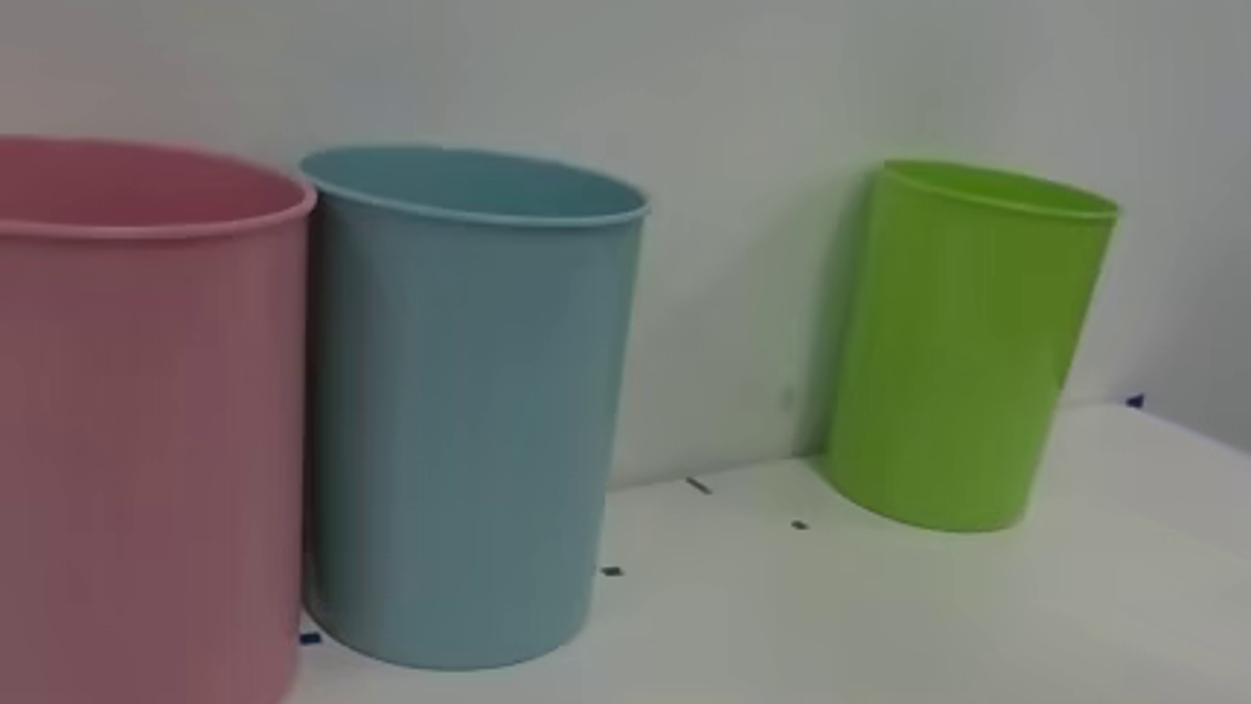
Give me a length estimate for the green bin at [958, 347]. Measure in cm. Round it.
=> 26 centimeters.
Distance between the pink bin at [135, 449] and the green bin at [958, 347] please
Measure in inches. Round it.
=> 20 inches.
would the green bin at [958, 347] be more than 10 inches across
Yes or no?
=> No.
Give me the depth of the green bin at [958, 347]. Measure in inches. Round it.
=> 29 inches.
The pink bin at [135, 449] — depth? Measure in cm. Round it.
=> 41 centimeters.
